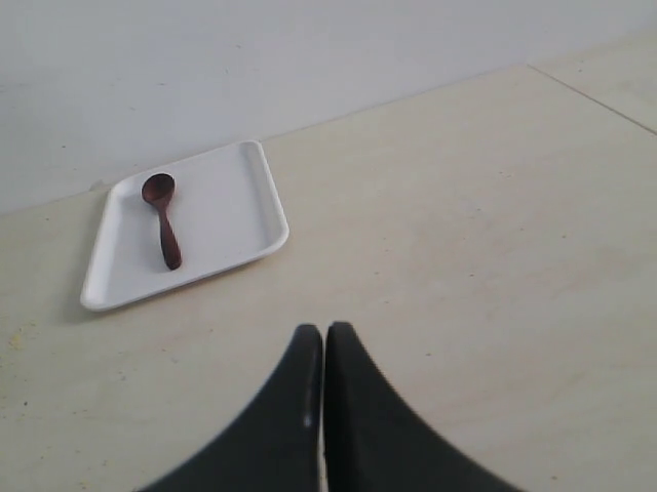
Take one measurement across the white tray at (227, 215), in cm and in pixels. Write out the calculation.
True size: about 19.8 cm
Opposite edges: (92, 252), (276, 190)
Size in pixels = sqrt((276 - 92)^2 + (252 - 190)^2) = 194 px
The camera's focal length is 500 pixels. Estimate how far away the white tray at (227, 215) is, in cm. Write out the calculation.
Distance from the camera = focal length * true size / size in pixels = 500 * 19.8 / 194 = 51.0 cm
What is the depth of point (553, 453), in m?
0.267
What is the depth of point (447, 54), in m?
0.653
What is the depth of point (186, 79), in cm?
61.3
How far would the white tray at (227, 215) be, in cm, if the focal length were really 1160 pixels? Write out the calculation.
Distance from the camera = focal length * true size / size in pixels = 1160 * 19.8 / 194 = 118.4 cm
